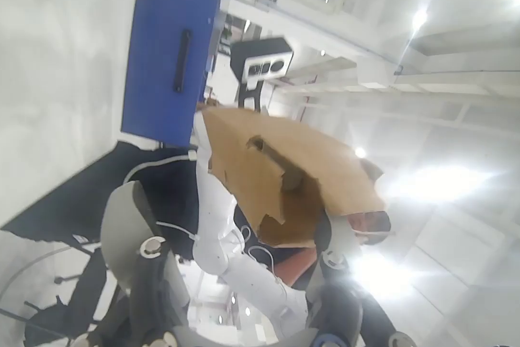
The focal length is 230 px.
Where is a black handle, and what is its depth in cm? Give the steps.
Position in the image: (185, 39)
Opposite edges: (177, 92), (187, 29)
Apparent size = sqrt((187 - 177)^2 + (92 - 29)^2) = 64 px
Real size: about 13.5 cm
Depth = focal length * real size / apparent size = 230 * 13.5 / 64 = 48.5 cm
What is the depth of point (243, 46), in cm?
24.1
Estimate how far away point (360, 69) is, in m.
5.546
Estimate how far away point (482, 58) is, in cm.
358.7
